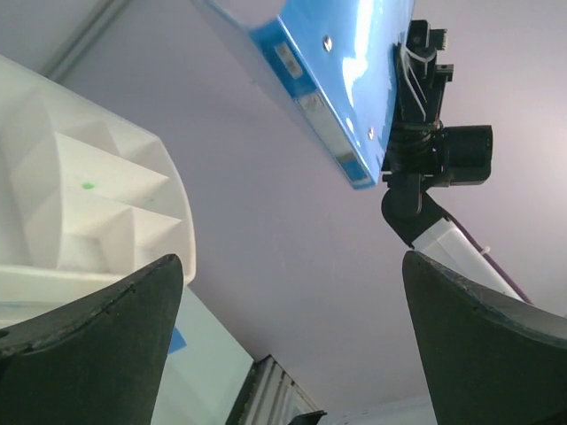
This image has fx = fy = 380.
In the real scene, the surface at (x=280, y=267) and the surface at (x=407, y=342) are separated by 31 cm, point to point.
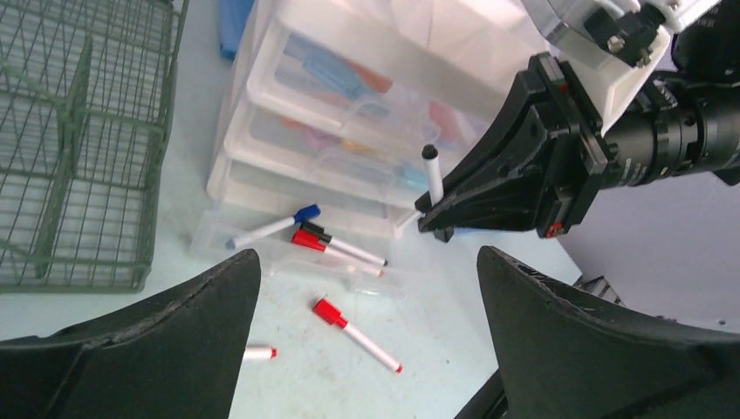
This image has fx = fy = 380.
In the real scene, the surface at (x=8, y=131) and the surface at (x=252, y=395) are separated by 29 cm, point to point.
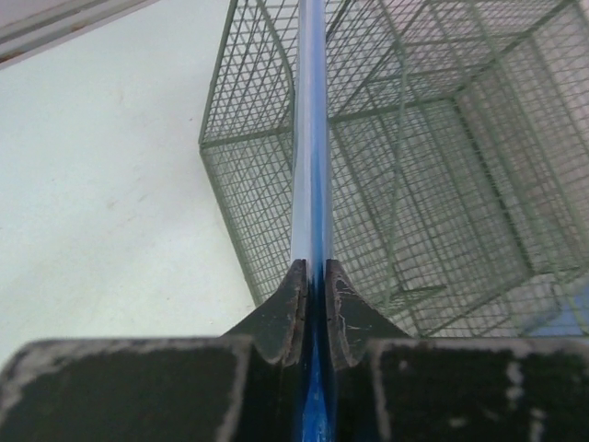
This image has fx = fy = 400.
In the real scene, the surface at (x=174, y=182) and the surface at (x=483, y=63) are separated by 44 cm, point to point.
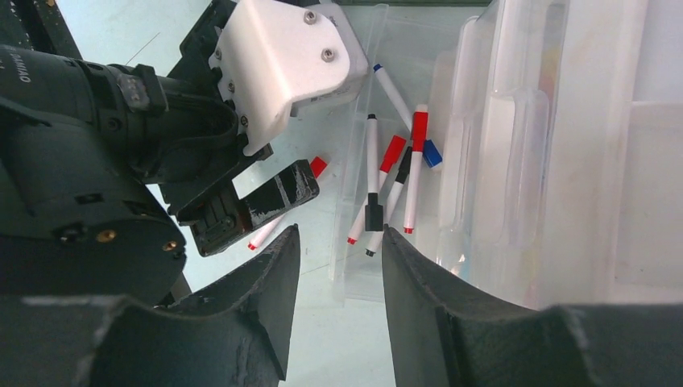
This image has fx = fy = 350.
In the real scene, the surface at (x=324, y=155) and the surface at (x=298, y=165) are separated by 14 cm, point to point.
